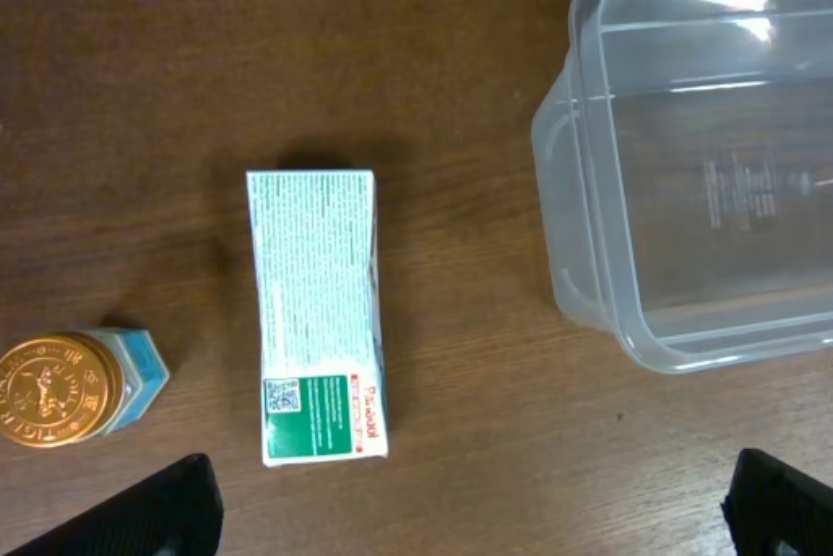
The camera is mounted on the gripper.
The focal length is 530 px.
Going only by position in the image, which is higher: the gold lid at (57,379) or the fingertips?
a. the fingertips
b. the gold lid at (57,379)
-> b
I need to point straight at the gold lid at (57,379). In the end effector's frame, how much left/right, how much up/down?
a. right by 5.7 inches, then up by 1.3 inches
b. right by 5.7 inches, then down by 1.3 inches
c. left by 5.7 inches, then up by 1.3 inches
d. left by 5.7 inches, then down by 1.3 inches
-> d
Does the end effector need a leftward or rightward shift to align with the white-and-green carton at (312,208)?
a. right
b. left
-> b
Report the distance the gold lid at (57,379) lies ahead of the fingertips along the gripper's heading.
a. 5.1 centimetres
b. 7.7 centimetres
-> b
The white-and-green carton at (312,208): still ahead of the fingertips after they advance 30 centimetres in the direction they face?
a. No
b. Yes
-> a
